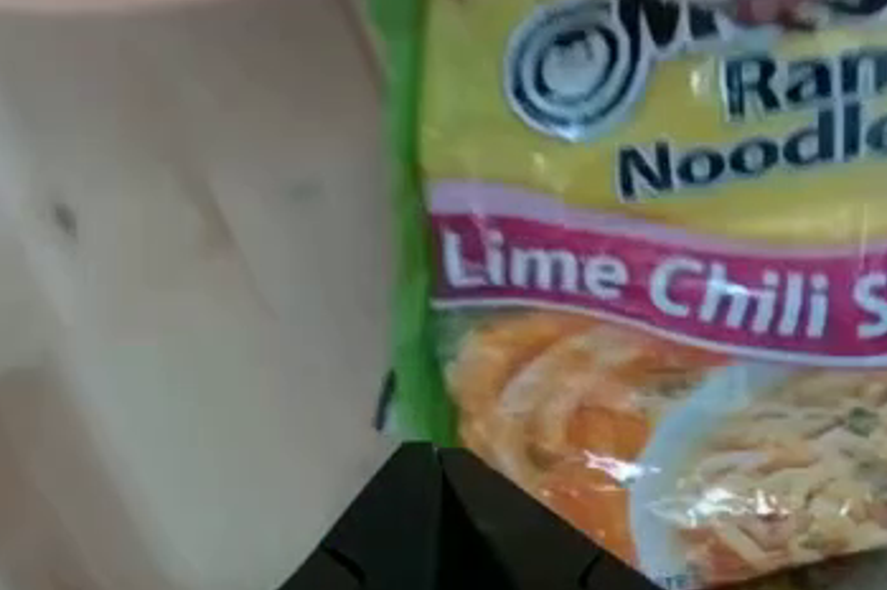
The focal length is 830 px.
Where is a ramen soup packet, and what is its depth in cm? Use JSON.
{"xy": [786, 308], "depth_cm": 12.2}
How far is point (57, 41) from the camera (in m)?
0.178
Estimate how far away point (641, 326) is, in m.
0.127
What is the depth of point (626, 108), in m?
0.122
